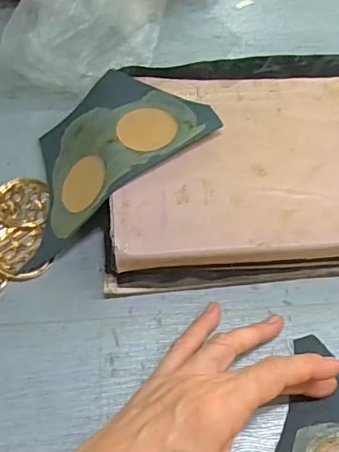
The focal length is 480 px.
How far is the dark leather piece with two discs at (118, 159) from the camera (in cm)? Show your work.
Edges: (19, 270), (216, 114)
Physical span ~ 20.1 cm
Span in the image = sqrt((216 - 19)**2 + (270 - 114)**2) = 251 px
Distance = focal length * physical span / span in the image = 480 * 20.1 / 251 = 38.4 cm
